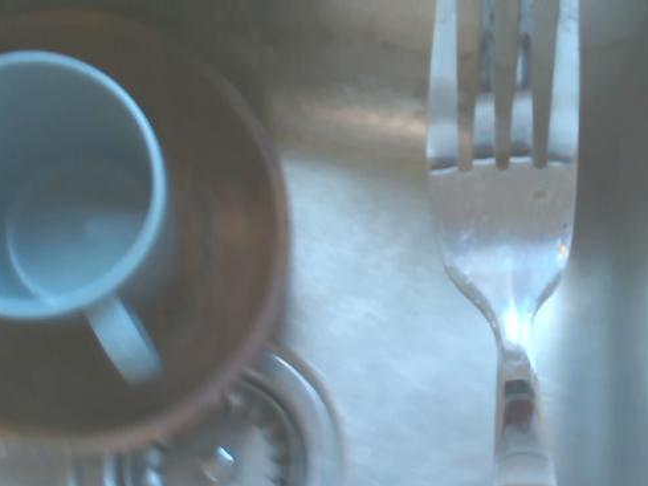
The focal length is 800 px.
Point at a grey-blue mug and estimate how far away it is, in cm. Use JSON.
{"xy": [56, 217], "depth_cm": 34.6}
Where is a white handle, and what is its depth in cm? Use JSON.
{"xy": [126, 343], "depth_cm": 27.9}
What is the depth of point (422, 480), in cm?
35.9
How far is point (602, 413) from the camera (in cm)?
35.3
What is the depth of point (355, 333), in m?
0.369
